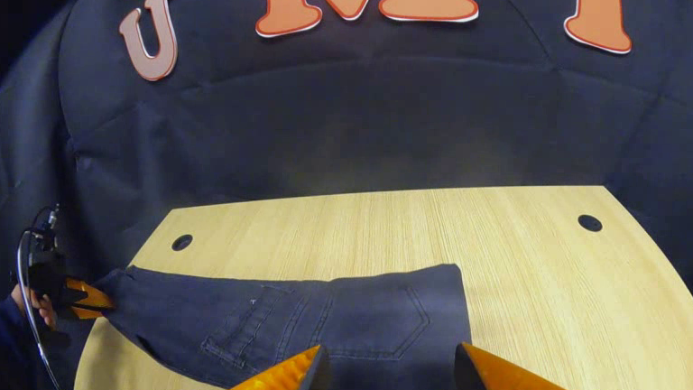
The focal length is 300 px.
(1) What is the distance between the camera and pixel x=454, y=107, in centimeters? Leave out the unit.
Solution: 48.0
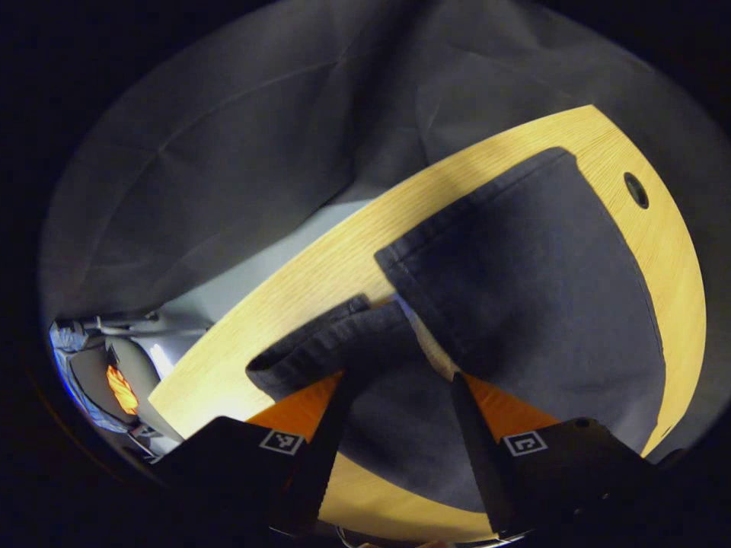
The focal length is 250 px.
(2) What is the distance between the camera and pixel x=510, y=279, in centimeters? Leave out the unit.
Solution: 14.0
